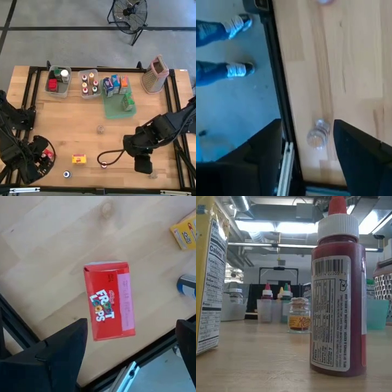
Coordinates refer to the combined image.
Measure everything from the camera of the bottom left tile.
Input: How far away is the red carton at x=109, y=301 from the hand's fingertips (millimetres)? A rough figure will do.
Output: 56 millimetres.
